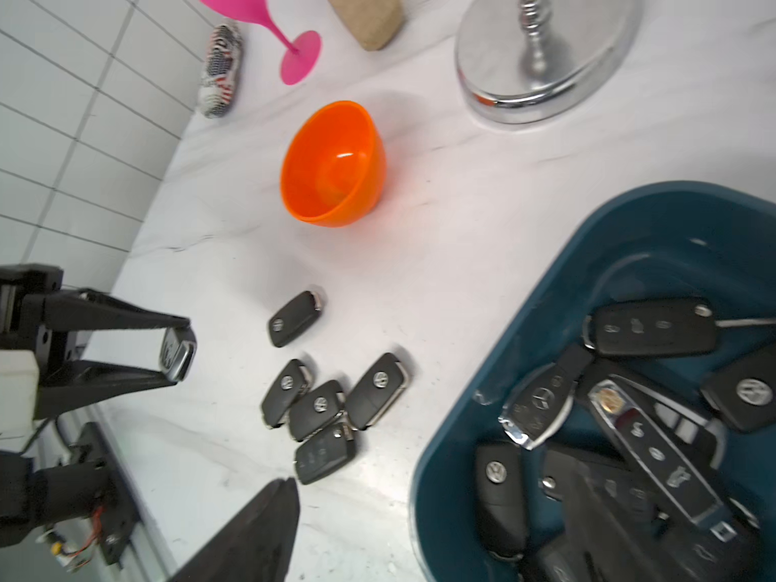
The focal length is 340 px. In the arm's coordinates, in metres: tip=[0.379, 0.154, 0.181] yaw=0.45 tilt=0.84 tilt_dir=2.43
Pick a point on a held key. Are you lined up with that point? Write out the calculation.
Held key: at (177, 358)
Going straight down, the gripper lands at: (519, 450)
Offset right in the image ≈ -0.239 m
Offset up in the image ≈ 0.058 m
Image right, in the arm's axes = (cos(yaw), sin(yaw)) = (cos(0.45), sin(0.45)) = (0.900, 0.435)
Image up, in the arm's axes = (-sin(yaw), cos(yaw)) = (-0.435, 0.900)
Move = offset right × image right + offset up × image up = -0.239 × (0.900, 0.435) + 0.058 × (-0.435, 0.900) = (-0.240, -0.052) m
New position = tip + move = (0.379, 0.154) + (-0.240, -0.052) = (0.139, 0.102) m
Distance to move = √((-0.240)² + (-0.052)²) = 0.246 m
Lined up (within 0.02 m)? 0.246 ≥ 0.02, so no
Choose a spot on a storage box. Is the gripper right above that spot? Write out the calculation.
Storage box: at (744, 221)
Going straight down, the gripper lands at: (519, 450)
Offset right in the image ≈ 0.124 m
Offset up in the image ≈ 0.108 m
Image right, in the arm's axes = (cos(yaw), sin(yaw)) = (cos(0.45), sin(0.45)) = (0.900, 0.435)
Image up, in the arm's axes = (-sin(yaw), cos(yaw)) = (-0.435, 0.900)
Move = offset right × image right + offset up × image up = 0.124 × (0.900, 0.435) + 0.108 × (-0.435, 0.900) = (0.065, 0.151) m
New position = tip + move = (0.379, 0.154) + (0.065, 0.151) = (0.444, 0.305) m
Distance to move = √(0.065² + 0.151²) = 0.164 m
Lined up (within 0.02 m)? 0.164 ≥ 0.02, so no
